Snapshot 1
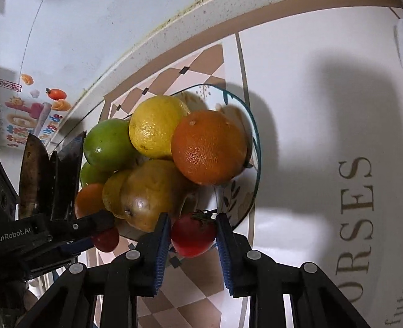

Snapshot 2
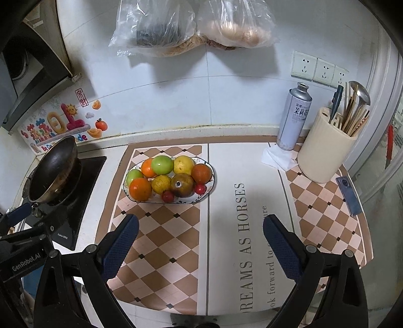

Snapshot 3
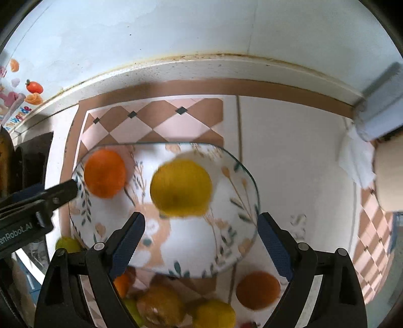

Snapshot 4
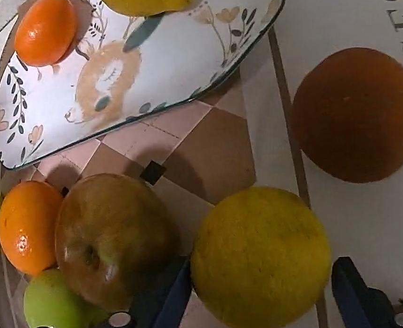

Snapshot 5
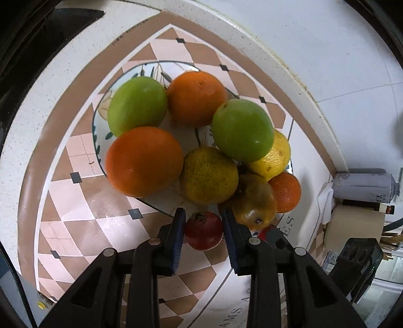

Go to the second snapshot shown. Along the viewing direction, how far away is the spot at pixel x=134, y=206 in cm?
42.0
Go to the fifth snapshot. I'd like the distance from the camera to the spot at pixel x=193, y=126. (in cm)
14.8
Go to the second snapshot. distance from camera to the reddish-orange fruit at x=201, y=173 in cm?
39.9
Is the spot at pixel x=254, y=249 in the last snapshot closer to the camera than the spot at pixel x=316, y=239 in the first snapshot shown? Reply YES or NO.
YES
